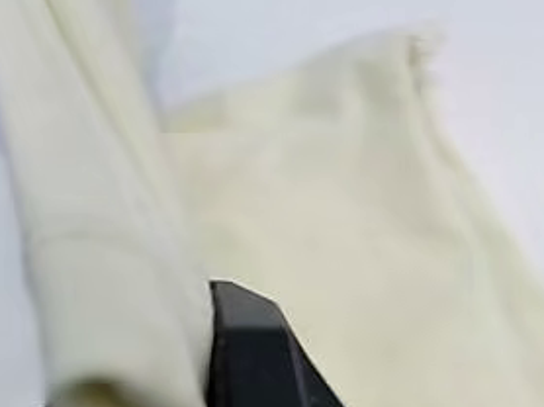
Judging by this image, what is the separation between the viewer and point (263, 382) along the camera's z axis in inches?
2.56

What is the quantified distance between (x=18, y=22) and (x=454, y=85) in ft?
0.719

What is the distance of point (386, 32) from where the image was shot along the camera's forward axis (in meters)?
0.307

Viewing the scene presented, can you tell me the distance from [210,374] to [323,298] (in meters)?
0.154

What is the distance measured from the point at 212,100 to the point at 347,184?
88 mm

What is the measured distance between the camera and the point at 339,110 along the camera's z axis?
0.907 feet

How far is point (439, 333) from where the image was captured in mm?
208

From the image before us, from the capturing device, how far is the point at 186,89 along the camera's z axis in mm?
310

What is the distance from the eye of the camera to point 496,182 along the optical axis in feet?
0.803

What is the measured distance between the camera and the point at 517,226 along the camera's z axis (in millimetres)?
231

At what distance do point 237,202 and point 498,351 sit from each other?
0.113 m

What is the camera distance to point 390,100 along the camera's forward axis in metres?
0.274

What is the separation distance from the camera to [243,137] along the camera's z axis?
0.277 meters

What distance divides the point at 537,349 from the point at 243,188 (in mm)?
125

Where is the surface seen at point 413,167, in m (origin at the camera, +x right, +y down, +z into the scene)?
(0.056, -0.014, 0.251)

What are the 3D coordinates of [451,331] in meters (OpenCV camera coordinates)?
(0.060, 0.044, 0.208)

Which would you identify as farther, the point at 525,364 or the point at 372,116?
the point at 372,116

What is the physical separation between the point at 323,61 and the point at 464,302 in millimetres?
140

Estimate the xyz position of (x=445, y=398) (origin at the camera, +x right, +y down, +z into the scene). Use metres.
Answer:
(0.055, 0.063, 0.194)
